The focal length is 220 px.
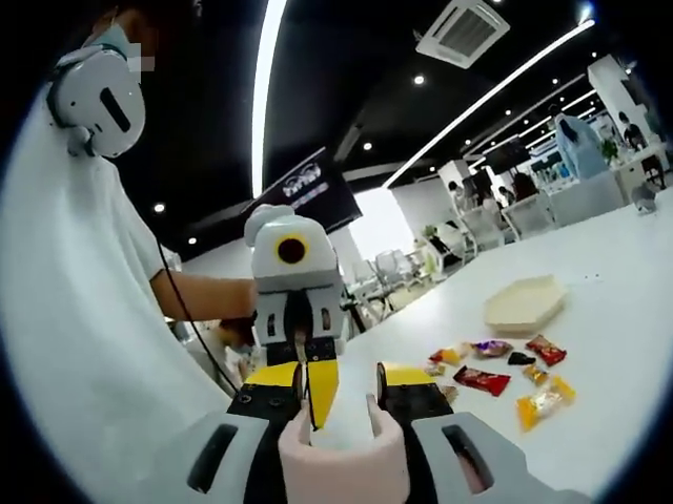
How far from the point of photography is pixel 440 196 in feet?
19.357

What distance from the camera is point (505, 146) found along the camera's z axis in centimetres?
192.3

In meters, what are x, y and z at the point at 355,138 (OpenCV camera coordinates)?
(0.254, -2.047, 3.320)

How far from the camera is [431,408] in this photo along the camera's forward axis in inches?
2.51

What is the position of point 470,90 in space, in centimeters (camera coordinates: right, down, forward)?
(217.9, -285.0, 242.3)

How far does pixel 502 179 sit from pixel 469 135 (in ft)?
4.882

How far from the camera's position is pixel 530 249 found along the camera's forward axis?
0.662 m

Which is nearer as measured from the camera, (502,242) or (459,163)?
(502,242)

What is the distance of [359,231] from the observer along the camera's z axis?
539.2cm

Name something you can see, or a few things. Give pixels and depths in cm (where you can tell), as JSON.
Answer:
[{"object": "shallow cream hexagonal container", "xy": [525, 305], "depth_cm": 35.8}, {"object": "broad white bench", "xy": [631, 315]}]

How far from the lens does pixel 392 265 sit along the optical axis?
11.019 ft

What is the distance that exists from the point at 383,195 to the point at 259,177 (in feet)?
12.468

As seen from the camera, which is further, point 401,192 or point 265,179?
point 401,192

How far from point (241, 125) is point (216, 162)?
2.270 feet

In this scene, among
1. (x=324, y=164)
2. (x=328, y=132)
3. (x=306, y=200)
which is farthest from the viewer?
(x=328, y=132)

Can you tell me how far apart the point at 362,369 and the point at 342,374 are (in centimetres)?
5.6

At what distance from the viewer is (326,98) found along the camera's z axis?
88.52 inches

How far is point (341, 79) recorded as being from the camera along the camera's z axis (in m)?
1.974
